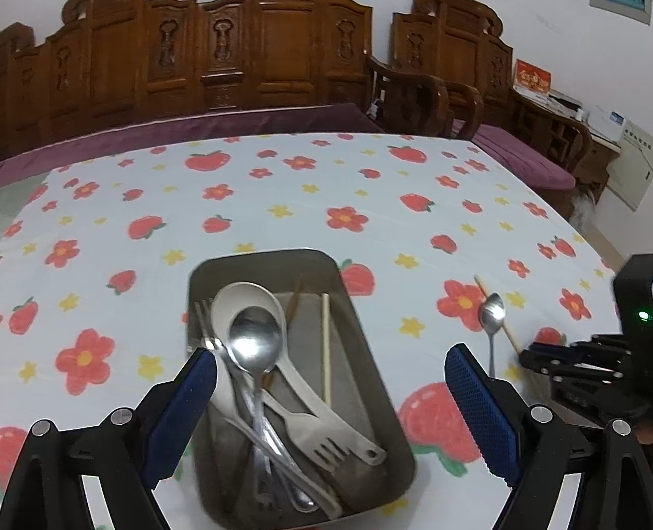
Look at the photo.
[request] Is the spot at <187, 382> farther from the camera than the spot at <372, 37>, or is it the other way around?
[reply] The spot at <372, 37>.
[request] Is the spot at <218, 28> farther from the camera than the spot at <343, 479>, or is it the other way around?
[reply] The spot at <218, 28>.
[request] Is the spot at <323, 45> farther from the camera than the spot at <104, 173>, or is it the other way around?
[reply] The spot at <323, 45>.
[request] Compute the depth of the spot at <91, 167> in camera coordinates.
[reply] Approx. 19.2 inches.
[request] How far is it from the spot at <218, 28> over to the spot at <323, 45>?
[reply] Approx. 16.6 inches.
